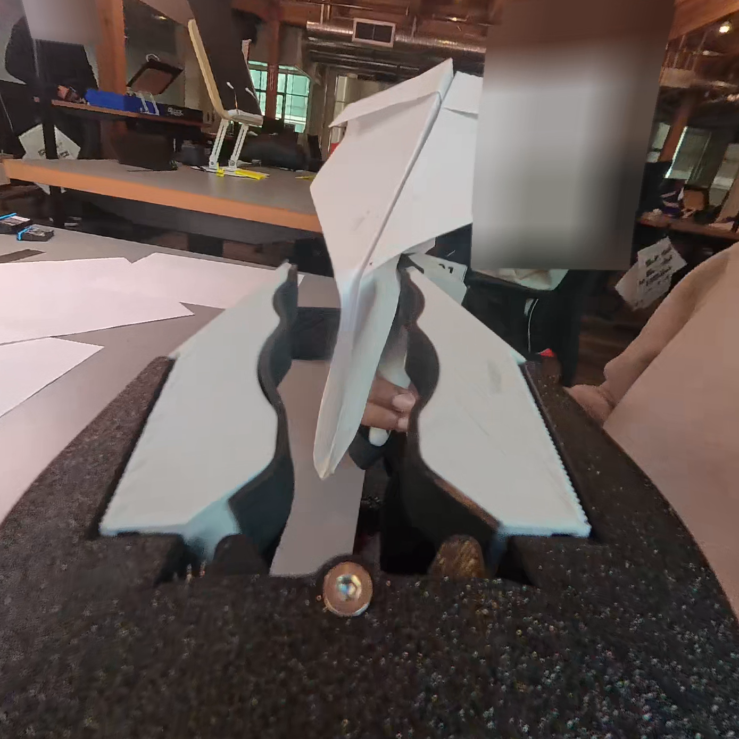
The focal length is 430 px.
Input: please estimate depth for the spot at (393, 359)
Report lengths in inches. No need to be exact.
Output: Estimated at 10 in.
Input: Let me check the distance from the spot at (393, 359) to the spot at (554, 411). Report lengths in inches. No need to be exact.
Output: Somewhere around 7 in.
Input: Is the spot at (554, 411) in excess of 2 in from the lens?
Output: Yes.
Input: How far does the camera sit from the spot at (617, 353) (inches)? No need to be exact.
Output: I'd say 107 in.
